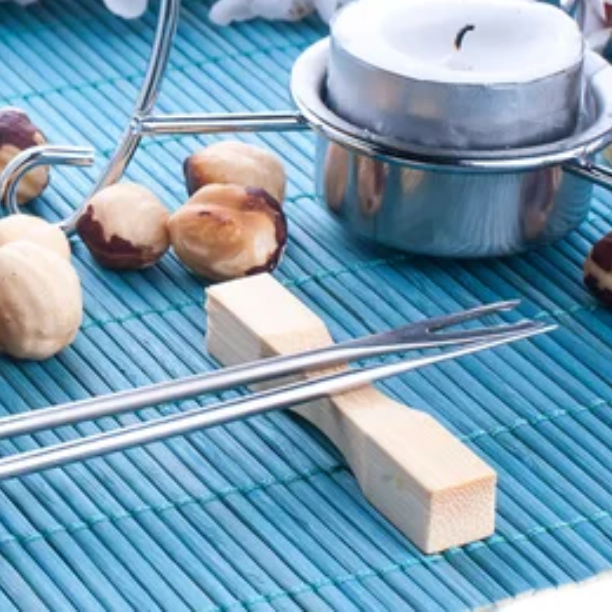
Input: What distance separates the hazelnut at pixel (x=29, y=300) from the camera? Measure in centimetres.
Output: Approximately 43.4 centimetres.
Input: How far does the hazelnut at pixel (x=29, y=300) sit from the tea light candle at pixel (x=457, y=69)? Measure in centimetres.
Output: Approximately 7.8 centimetres.
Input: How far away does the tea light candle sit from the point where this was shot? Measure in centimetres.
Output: Approximately 46.0 centimetres.
